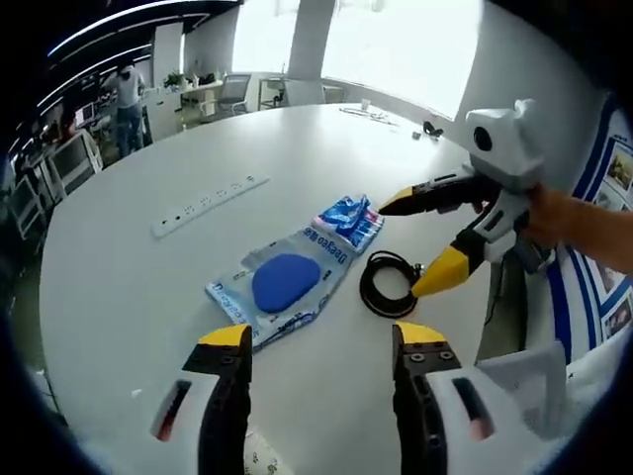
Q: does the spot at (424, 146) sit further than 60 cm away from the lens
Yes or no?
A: yes
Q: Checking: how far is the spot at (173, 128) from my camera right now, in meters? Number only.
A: 2.100
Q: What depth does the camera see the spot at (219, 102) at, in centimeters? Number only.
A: 200.3
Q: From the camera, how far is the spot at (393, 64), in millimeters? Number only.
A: 1672
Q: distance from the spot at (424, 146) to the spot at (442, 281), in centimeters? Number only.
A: 110.2
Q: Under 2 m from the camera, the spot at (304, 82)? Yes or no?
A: yes
